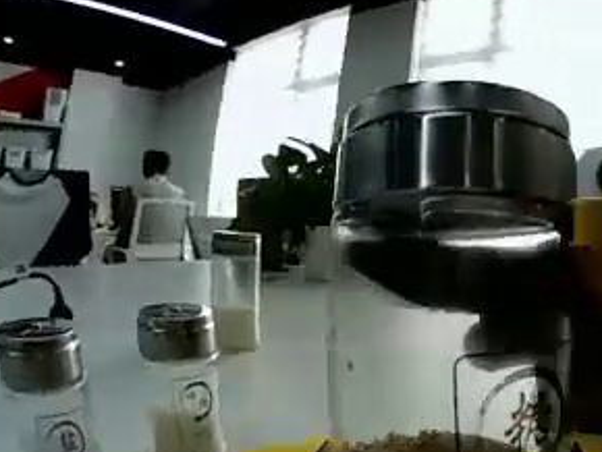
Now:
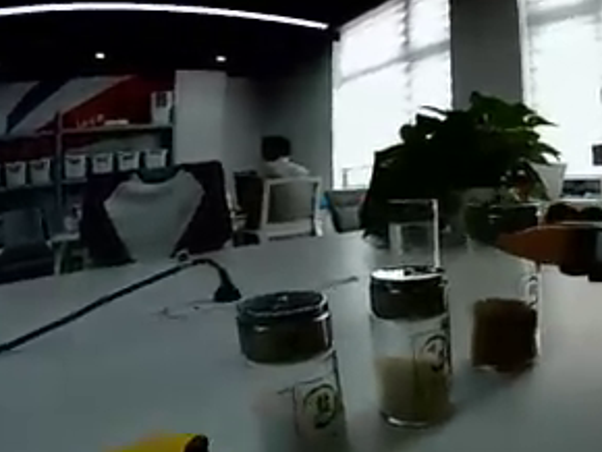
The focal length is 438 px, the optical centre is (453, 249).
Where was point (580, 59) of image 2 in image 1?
hidden
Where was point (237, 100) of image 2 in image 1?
[127, 109]
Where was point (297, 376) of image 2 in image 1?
[47, 408]
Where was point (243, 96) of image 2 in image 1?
[134, 106]
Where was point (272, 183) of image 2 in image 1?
[145, 202]
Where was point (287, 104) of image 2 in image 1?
[174, 121]
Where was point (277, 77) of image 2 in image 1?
[168, 91]
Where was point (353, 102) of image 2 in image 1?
[238, 127]
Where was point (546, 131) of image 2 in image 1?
hidden
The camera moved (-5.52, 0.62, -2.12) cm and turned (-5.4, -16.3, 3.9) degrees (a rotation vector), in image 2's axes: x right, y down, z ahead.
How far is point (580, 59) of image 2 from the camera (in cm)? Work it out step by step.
In image 1: hidden, so can't triangulate
Depth by eye: about 242.7 cm
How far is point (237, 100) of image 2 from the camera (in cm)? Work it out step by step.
In image 1: (127, 109)
Lens distortion: too large to triangulate
Depth by eye: about 466.3 cm
